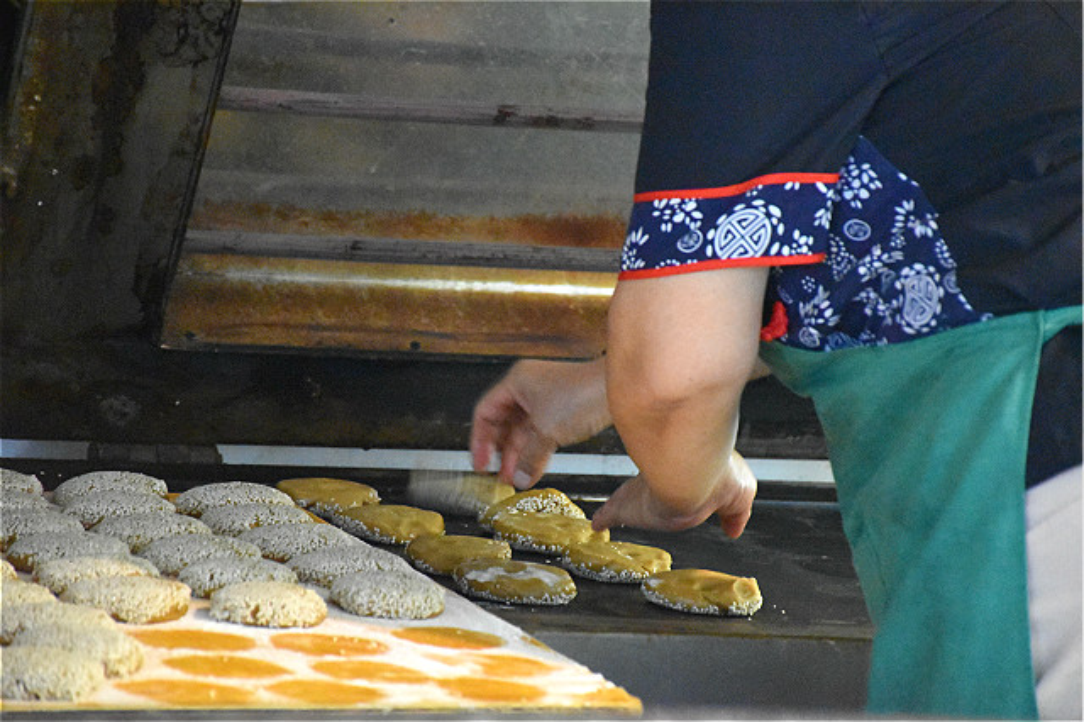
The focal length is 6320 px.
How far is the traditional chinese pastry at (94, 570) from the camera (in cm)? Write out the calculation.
Opposite edges: (34, 581), (146, 560)
True span ~ 7.6 cm
Apparent span = sqrt((146 - 34)**2 + (581 - 560)**2) = 114 px
Distance from the camera = focal length * true span / apparent span = 6320 * 7.6 / 114 = 421.3 cm
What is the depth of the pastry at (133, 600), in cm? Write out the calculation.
Opposite edges: (60, 598), (191, 598)
True span ~ 8.5 cm
Apparent span = 191 - 60 = 131 px
Distance from the camera = focal length * true span / apparent span = 6320 * 8.5 / 131 = 410.1 cm
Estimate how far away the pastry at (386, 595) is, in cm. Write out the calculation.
Opposite edges: (328, 596), (444, 596)
True span ~ 8.0 cm
Apparent span = 444 - 328 = 116 px
Distance from the camera = focal length * true span / apparent span = 6320 * 8.0 / 116 = 435.9 cm
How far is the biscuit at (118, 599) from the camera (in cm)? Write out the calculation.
Opposite edges: (60, 598), (191, 598)
True span ~ 8.5 cm
Apparent span = 191 - 60 = 131 px
Distance from the camera = focal length * true span / apparent span = 6320 * 8.5 / 131 = 410.1 cm
